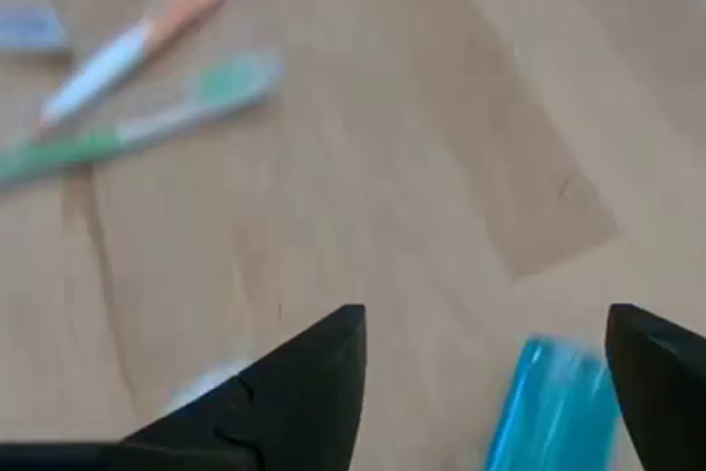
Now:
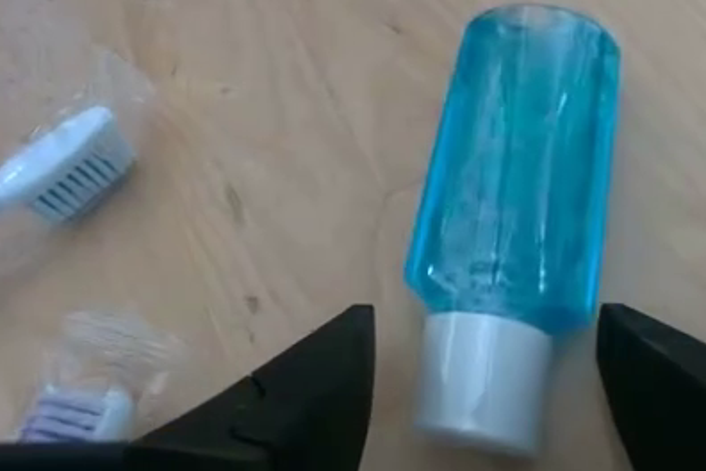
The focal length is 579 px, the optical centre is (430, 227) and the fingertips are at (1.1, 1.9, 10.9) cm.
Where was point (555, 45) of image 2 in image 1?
[562, 375]
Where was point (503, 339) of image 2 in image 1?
out of view
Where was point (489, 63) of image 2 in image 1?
[524, 387]
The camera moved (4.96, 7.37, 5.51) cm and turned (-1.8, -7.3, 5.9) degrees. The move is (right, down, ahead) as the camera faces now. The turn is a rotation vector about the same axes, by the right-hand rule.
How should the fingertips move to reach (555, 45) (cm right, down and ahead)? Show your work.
Match in image 1: (562, 375)
Lens distortion: small
With the camera's turn undone = (562, 375) rotated by (1.8, 7.3, -5.9) degrees = (655, 343)
Shift in y = 343 - 45 = 298 px
Pixels from centre = 343 - 227 = 116 px
Depth = (focal length * move down - pixels from centre * move ahead) / shift = (579 * 7.37 - 116 * 5.51) / 298 = (4267.23 - 639.16) / 298 = 3628.07 / 298 = 12.2 cm
Right of the camera = (x - centre x) * depth / focal length = (555 - 430) * 12.2 / 579 = 2.6 cm
Down from the camera = (y - centre y) * depth / focal length = (45 - 227) * 12.2 / 579 = -3.8 cm
Offset = (right, down, depth) - fingertips = (2.6, -3.8, 12.2) - (1.1, 1.9, 10.9) = (1.5, -5.7, 1.3) cm
Would closing now pinch that exact spot? no
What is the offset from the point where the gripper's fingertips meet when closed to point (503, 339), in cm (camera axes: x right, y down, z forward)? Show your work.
Match in image 1: out of view, so can't triangulate
Depth by eye ≈ 10.0 cm
Right of the camera = (x - centre x) * depth / focal length = (503 - 430) * 10.0 / 579 = 1.3 cm
Down from the camera = (y - centre y) * depth / focal length = (339 - 227) * 10.0 / 579 = 1.9 cm
Offset = (right, down, depth) - fingertips = (1.3, 1.9, 10.0) - (1.1, 1.9, 10.9) = (0.2, 0.0, -0.9) cm
Would closing now pinch that exact spot? yes
